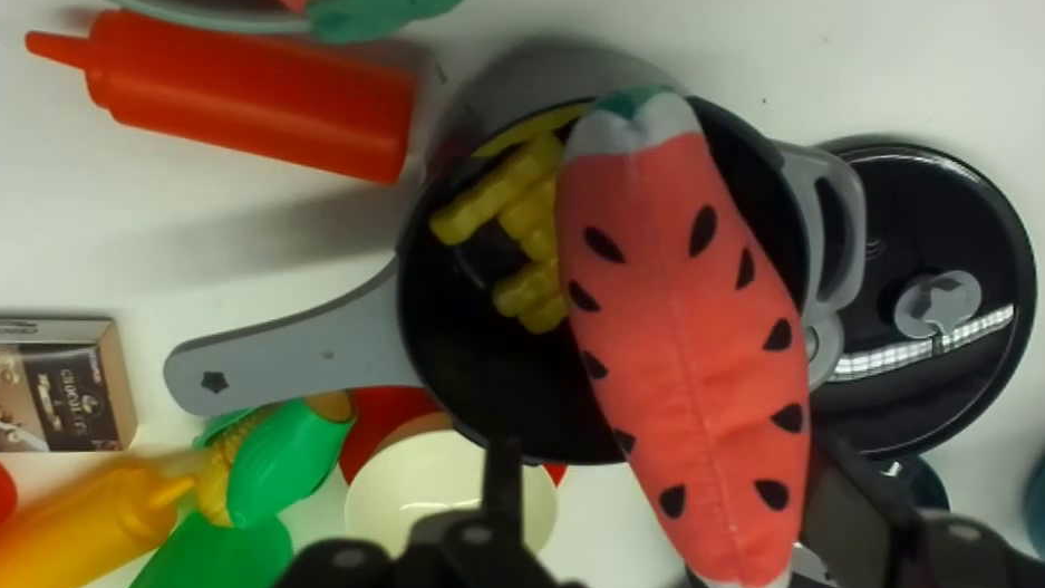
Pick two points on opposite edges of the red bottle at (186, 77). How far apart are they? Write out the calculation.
Physical size ≈ 11.4 cm
Edges: (26, 40), (411, 129)
Apparent size = √((411 - 26)² + (129 - 40)²) = 395 px
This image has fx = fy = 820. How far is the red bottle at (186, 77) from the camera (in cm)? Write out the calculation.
Distance from the camera = focal length × physical size / apparent size = 820 × 11.4 / 395 = 23.7 cm
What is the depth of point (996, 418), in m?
0.36
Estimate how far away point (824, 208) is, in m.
0.23
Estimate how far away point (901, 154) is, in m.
0.28
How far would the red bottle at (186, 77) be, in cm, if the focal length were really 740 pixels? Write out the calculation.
Distance from the camera = focal length × physical size / apparent size = 740 × 11.4 / 395 = 21.4 cm
